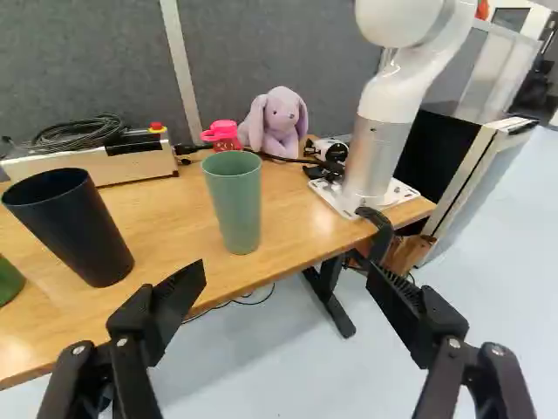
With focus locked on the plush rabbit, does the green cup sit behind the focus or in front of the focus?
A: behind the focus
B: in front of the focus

B

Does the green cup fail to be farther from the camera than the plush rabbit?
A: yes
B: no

A

